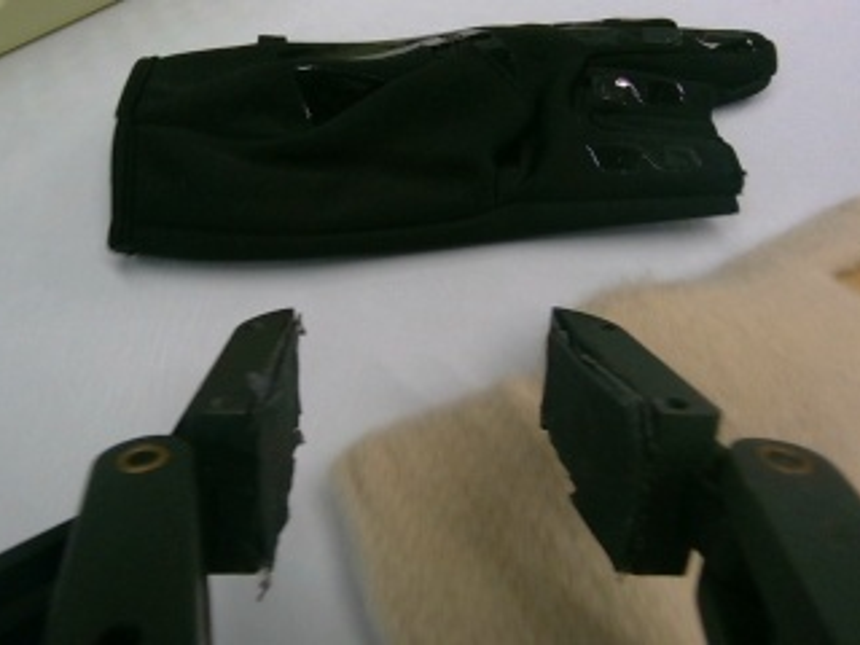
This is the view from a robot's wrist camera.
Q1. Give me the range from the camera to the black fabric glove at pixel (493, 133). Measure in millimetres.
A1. 171 millimetres.

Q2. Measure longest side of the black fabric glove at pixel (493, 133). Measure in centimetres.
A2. 18.1 centimetres.

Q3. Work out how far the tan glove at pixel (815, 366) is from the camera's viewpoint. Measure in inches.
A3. 4.8 inches.

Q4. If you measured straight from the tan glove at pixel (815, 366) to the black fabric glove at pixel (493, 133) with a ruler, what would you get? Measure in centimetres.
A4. 10.0 centimetres.

